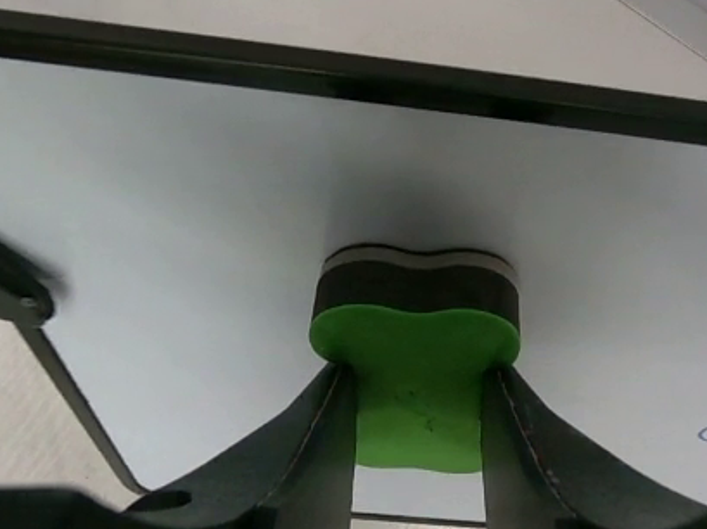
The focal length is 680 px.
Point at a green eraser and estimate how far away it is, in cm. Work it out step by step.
Pixel: (419, 324)
Endpoints: (319, 353), (500, 364)
Size in pixels = sqrt((500 - 319)^2 + (364 - 353)^2) = 181 px
True size: about 3.6 cm
Depth = focal length * true size / size in pixels = 680 * 3.6 / 181 = 13.5 cm
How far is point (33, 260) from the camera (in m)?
0.136
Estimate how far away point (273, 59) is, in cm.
10.2
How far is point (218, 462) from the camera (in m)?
0.088
